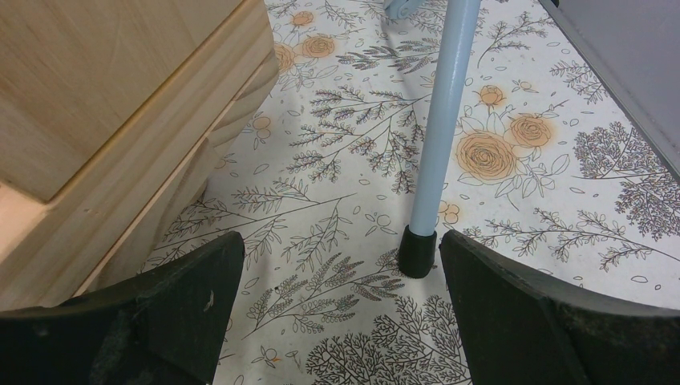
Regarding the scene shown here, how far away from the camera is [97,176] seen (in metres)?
0.089

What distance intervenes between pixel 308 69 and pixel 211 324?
21.4 cm

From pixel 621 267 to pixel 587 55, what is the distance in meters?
0.176

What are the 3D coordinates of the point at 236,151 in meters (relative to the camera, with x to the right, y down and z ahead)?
(-0.073, -0.030, 0.237)

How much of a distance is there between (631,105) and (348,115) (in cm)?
20.7

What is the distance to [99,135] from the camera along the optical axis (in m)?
0.086

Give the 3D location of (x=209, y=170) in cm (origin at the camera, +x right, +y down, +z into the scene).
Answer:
(-5.1, -1.0, 13.2)

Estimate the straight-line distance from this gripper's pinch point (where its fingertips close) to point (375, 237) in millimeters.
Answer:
61

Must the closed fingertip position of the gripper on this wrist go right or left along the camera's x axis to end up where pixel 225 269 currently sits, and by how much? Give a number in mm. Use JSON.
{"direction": "left", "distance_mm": 43}

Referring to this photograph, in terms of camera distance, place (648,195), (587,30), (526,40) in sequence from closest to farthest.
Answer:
(648,195)
(526,40)
(587,30)

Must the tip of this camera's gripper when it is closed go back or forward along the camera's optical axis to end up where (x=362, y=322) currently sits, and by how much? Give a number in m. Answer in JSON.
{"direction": "forward", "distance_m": 0.035}

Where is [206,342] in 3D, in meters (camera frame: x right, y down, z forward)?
(-0.044, 0.047, 0.110)

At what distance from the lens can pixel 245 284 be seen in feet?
0.639

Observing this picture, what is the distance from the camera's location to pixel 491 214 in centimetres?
21.2

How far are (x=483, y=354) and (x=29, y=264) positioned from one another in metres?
0.124

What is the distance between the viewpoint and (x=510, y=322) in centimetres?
8.8

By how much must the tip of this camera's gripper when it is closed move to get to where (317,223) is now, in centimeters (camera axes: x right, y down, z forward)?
(-1.5, -0.2, 6.2)

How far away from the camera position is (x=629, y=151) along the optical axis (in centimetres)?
23.1

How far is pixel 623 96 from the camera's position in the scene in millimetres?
253

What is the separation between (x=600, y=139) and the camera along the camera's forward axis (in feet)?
0.775

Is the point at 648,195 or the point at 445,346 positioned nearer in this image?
the point at 445,346

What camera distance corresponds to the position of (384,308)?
18.7 centimetres

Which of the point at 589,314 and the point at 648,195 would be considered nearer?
the point at 589,314

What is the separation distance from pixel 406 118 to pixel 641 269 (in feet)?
0.546

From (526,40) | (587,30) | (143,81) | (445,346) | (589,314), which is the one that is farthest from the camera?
(587,30)

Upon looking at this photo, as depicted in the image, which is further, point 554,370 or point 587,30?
point 587,30

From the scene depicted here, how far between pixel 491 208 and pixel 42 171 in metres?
0.210
